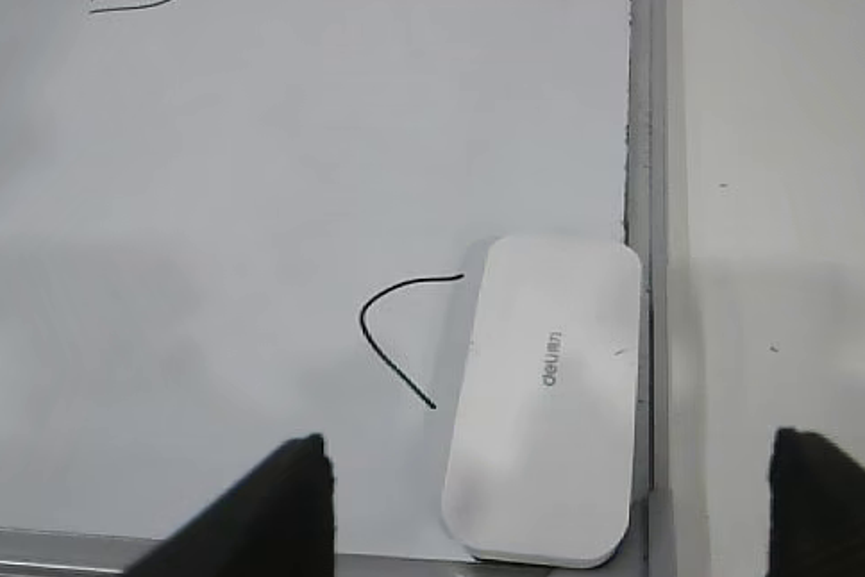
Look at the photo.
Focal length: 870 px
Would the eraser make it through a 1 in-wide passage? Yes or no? no
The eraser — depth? Estimated at 11.6 in.
